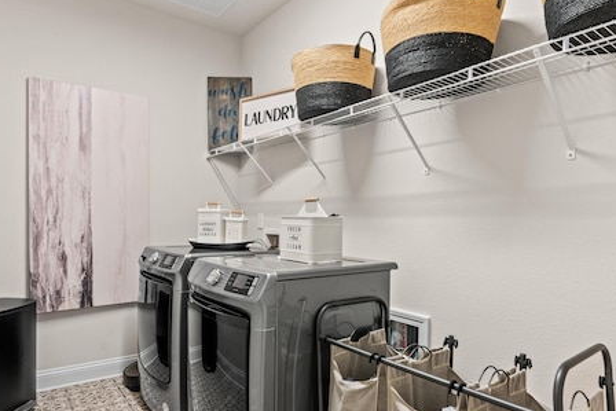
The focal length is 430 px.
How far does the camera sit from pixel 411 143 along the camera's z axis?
2085 millimetres

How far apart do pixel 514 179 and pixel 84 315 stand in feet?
9.18

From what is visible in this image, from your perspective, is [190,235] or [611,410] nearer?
[611,410]

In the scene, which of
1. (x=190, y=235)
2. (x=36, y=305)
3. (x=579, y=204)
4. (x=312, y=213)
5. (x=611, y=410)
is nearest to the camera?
(x=611, y=410)

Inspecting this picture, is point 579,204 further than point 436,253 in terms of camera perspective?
No

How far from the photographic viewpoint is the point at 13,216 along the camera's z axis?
266 centimetres

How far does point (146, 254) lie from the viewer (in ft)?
8.52

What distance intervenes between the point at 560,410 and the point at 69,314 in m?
2.93

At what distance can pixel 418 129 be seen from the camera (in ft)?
6.91

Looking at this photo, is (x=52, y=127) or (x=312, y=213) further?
(x=52, y=127)

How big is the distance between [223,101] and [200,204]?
0.87 m

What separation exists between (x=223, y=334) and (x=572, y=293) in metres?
1.29

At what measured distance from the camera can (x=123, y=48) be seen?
123 inches

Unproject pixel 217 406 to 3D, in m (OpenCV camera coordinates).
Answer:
(-0.36, 0.81, 1.67)

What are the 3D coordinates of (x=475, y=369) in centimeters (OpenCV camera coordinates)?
(70, 69, 180)

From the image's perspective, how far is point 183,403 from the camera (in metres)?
2.17

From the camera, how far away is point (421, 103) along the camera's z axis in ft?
6.81

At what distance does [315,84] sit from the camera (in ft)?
7.15

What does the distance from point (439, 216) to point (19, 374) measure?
2.42 metres

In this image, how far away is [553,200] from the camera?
159cm

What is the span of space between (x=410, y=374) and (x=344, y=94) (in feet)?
4.44

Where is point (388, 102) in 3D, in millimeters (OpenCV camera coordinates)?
(383, -493, 2086)

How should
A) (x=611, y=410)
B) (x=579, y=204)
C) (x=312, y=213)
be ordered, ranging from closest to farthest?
(x=611, y=410) → (x=579, y=204) → (x=312, y=213)
